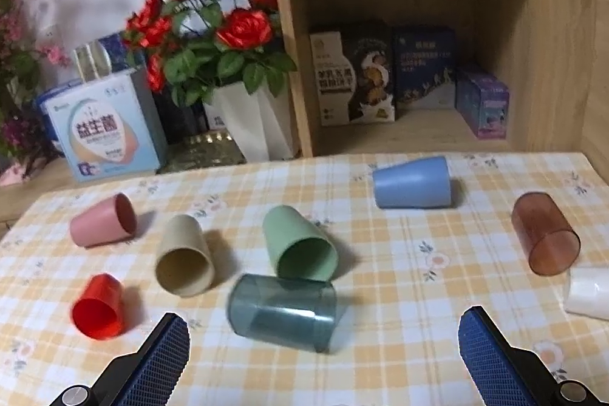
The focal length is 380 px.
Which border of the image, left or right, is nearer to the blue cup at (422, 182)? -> right
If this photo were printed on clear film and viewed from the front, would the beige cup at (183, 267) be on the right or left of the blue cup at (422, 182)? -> left
